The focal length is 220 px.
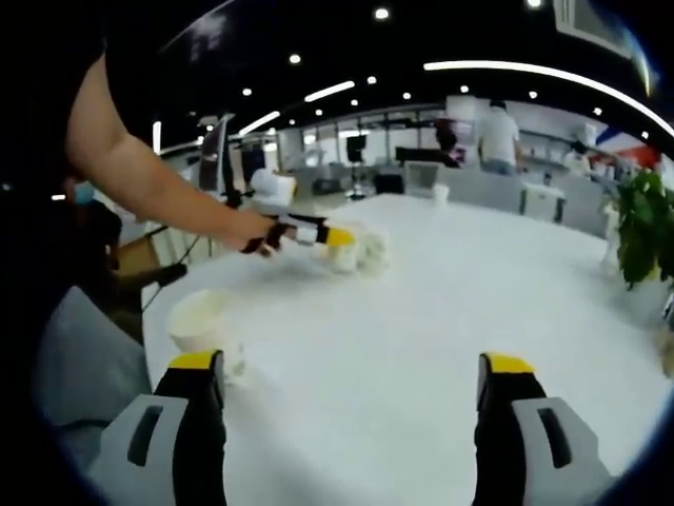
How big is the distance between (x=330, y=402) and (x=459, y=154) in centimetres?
316.9

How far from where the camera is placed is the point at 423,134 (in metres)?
4.642

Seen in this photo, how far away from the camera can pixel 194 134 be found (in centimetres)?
427.0

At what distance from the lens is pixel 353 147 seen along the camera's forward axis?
4474 millimetres

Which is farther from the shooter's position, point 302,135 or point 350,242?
point 302,135

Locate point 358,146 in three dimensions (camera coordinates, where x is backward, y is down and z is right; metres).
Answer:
(-4.407, -2.391, 0.242)

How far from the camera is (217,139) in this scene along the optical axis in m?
0.513

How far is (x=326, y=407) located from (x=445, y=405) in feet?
0.391

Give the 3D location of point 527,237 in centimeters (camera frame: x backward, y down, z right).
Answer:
(-53.3, -6.0, 56.4)

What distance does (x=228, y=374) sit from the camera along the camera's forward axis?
0.604ft

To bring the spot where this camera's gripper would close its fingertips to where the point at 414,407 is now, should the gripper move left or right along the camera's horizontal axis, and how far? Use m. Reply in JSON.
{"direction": "right", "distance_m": 0.054}

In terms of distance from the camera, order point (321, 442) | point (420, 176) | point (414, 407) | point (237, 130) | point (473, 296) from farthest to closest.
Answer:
point (237, 130) → point (420, 176) → point (473, 296) → point (414, 407) → point (321, 442)

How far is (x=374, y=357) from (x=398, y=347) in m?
0.034

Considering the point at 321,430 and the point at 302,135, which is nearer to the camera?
the point at 321,430

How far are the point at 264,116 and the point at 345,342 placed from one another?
20.740 ft

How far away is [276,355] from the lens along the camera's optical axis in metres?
0.250

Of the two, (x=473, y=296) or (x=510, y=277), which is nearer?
(x=473, y=296)

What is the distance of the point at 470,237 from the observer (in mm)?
555

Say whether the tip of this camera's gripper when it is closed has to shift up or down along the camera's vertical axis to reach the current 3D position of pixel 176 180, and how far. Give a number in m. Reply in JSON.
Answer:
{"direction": "up", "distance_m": 0.169}

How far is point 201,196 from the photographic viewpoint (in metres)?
0.288

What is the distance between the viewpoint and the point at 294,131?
514.1 centimetres

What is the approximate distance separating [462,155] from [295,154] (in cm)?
431.6

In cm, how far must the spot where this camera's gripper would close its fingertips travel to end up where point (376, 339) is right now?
15.2

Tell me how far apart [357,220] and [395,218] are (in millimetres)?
130

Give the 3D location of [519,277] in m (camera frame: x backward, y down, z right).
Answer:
(-0.351, 0.042, 0.347)

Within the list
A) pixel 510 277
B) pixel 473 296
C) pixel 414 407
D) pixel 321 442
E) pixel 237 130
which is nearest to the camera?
pixel 321 442

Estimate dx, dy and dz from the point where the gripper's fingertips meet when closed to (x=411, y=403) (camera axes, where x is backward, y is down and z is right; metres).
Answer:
(-0.053, 0.090, 0.052)
